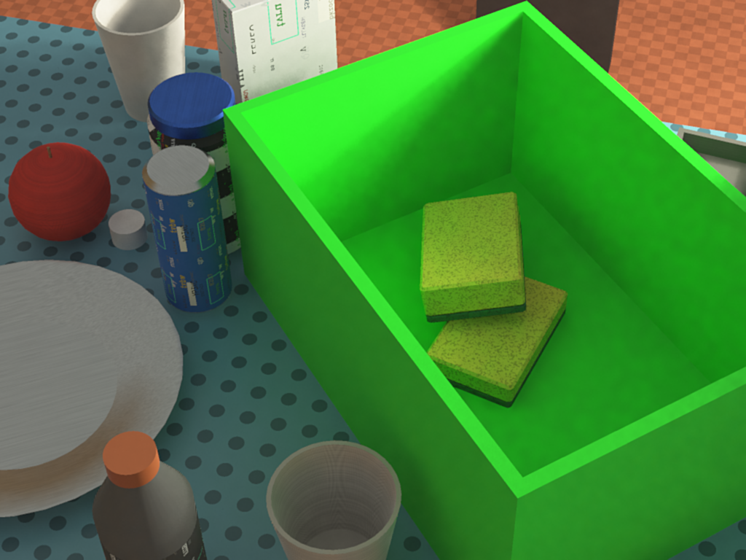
Q: Is the cap at pixel (128, 229) nearer than 80cm to the camera or not?
A: nope
Q: Please report the distance between the lens and the sponge at pixel (472, 258). I need it in cm.
A: Looks like 97.6cm.
Q: How distant is the can at pixel (188, 227) from the sponge at pixel (472, 258)? I need it in cm.
A: Estimated: 21.1cm.
Q: When you look at this picture and think about how far things are from the camera, which would you say is nearer, the cup at pixel (143, 50) or the point at (224, 512)?
A: The point at (224, 512) is closest.
Q: closest to cam between the can at pixel (188, 227) and the point at (138, 464)?
A: The point at (138, 464), I think.
